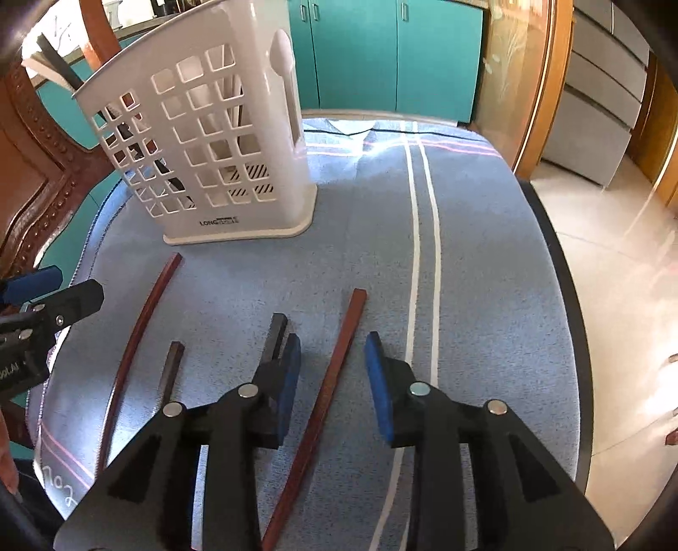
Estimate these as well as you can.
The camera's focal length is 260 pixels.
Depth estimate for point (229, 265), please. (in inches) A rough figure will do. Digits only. 7
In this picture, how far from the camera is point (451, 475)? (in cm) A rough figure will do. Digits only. 4
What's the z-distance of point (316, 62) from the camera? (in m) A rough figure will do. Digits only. 1.02
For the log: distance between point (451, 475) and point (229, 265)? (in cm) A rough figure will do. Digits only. 17
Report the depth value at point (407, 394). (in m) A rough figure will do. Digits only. 0.07
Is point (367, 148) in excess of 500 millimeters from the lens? No.
